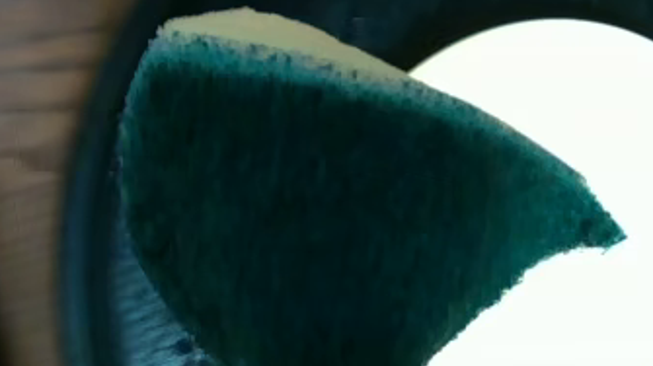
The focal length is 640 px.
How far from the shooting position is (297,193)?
6.8 centimetres

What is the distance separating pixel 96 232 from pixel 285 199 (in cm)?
16.7

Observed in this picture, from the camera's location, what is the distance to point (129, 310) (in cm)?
22.6

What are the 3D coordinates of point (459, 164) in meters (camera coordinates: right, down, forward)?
(0.014, -0.002, 0.069)

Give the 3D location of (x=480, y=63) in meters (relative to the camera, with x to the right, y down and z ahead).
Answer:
(0.057, -0.044, 0.234)

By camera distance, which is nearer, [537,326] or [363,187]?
[363,187]

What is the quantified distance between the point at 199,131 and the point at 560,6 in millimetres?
215

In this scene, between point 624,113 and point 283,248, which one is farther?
point 624,113

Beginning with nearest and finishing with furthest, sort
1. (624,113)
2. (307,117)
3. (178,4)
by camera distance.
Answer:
(307,117) < (178,4) < (624,113)

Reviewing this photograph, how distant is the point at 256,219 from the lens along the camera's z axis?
0.070 metres

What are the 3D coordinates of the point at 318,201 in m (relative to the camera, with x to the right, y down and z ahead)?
(-0.001, 0.002, 0.068)

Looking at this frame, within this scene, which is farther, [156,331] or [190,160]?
[156,331]

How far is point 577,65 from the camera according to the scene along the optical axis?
0.240 metres

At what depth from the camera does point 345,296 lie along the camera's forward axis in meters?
0.071

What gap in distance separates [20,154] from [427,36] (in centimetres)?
15.3

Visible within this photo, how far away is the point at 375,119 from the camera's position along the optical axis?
0.221ft

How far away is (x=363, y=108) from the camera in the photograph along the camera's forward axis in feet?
0.221

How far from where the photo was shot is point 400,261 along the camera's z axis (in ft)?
0.230

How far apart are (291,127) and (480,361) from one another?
0.206m

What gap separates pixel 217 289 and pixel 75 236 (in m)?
0.160

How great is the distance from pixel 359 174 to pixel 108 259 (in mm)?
175

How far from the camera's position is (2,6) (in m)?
0.219

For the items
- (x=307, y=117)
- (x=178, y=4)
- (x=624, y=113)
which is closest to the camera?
(x=307, y=117)
